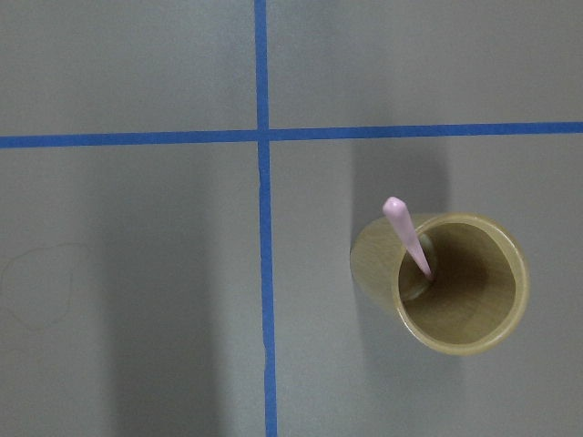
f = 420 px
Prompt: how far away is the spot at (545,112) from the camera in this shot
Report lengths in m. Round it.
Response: 0.37 m

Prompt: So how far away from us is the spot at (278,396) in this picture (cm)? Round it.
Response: 36 cm

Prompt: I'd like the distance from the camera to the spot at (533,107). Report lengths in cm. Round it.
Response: 37 cm

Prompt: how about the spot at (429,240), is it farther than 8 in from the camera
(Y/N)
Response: Y

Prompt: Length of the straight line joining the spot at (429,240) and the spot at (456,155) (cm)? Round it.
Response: 8 cm

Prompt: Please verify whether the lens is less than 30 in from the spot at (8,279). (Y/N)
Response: Y

